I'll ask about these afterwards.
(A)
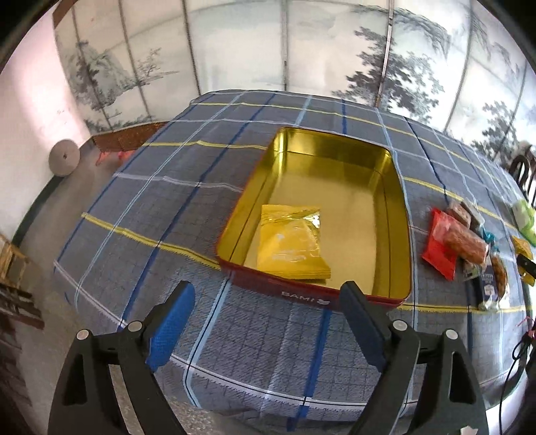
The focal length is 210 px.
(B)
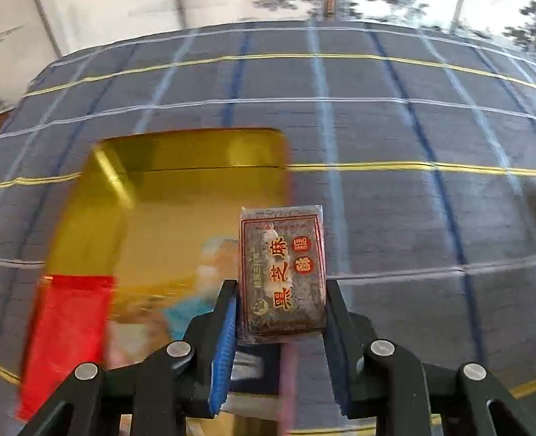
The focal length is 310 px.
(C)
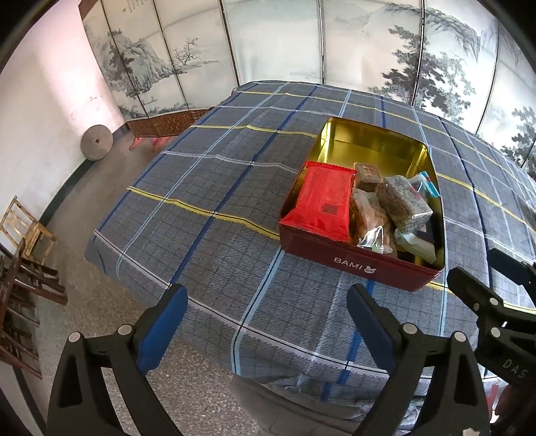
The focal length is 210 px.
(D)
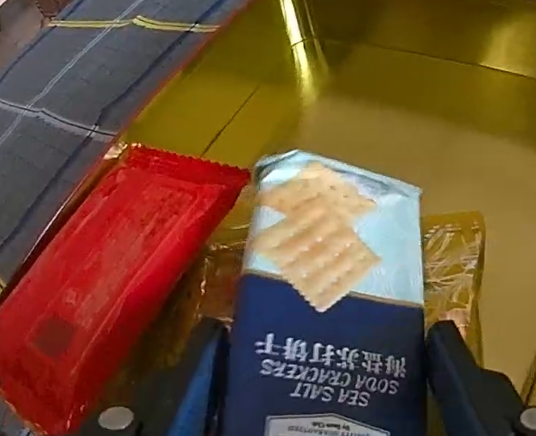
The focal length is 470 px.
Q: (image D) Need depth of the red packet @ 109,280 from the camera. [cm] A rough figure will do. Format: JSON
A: {"estimate_cm": 14}
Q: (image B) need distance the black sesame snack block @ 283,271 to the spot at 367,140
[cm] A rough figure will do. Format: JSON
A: {"estimate_cm": 23}
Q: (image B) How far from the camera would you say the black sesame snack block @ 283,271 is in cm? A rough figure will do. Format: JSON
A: {"estimate_cm": 11}
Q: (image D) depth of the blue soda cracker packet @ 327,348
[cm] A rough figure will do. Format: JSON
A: {"estimate_cm": 11}
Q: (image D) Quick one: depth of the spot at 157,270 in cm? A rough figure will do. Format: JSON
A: {"estimate_cm": 14}
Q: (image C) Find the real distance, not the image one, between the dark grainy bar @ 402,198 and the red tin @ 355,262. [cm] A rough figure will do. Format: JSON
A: {"estimate_cm": 8}
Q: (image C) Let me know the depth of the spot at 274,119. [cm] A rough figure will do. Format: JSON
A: {"estimate_cm": 40}
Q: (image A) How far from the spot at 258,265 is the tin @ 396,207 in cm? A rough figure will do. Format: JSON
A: {"estimate_cm": 18}
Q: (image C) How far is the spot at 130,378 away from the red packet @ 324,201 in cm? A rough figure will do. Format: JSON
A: {"estimate_cm": 19}
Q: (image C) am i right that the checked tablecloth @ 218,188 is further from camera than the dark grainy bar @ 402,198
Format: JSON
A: {"estimate": true}
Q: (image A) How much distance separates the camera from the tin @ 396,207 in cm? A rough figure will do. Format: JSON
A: {"estimate_cm": 22}
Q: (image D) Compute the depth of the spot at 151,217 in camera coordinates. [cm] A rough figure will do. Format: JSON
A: {"estimate_cm": 15}
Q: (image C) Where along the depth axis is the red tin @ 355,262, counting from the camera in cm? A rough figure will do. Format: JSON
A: {"estimate_cm": 18}
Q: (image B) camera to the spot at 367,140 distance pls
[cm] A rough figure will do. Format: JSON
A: {"estimate_cm": 30}
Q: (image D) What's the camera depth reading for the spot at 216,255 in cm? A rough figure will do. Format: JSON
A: {"estimate_cm": 16}
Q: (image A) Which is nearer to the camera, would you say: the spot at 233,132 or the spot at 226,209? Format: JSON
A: {"estimate": "spot at 226,209"}
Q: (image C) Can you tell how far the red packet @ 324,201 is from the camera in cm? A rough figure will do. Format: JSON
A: {"estimate_cm": 19}
